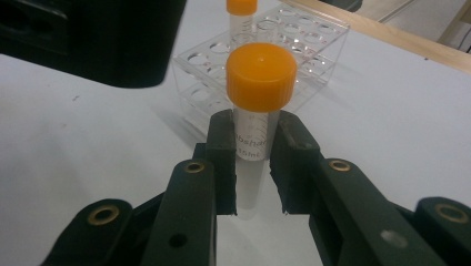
The width across the orange cap @ [260, 64] works out to 0.7 in.
